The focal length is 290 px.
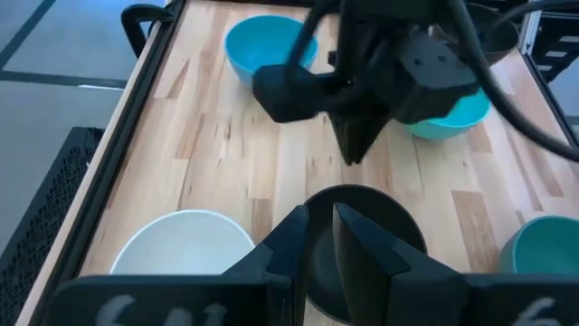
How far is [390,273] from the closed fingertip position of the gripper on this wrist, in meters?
0.05

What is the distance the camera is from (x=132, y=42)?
598mm

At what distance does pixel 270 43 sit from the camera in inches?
20.89

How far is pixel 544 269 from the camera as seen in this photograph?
0.37m

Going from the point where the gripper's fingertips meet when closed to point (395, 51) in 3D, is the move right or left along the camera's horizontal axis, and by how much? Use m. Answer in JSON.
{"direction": "right", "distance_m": 0.059}

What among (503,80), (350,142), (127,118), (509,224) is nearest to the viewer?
(350,142)

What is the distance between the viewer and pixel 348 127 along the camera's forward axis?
10.35 inches

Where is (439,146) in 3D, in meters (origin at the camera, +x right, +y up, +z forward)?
(0.241, 0.033, 0.479)

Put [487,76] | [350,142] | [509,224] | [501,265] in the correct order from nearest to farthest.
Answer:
[487,76]
[350,142]
[501,265]
[509,224]

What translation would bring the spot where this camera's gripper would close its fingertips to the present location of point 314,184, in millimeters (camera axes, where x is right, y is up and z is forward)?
(22, -7, 321)

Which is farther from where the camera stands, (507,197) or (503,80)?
(503,80)

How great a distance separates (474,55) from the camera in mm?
168

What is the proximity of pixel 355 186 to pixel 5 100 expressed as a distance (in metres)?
2.06

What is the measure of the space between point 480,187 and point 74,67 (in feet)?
6.98

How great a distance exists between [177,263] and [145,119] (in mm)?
252

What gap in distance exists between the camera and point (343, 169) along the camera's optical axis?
446mm

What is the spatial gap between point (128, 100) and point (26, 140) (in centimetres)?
143.9

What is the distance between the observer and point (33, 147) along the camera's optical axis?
1.43 meters

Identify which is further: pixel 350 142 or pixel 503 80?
pixel 503 80

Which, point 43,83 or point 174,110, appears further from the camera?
point 43,83

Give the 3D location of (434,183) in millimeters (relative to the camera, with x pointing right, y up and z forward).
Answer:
(216, -26, 442)

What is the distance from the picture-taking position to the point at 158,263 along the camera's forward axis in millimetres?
332

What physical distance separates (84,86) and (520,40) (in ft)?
6.47

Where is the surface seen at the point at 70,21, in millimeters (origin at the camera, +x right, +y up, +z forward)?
(-1493, 973, 1947)

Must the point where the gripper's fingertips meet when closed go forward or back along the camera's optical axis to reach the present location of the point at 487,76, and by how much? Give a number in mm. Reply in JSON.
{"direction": "forward", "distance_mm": 60}

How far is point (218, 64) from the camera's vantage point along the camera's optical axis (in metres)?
0.55

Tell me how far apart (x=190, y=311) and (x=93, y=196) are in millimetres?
433
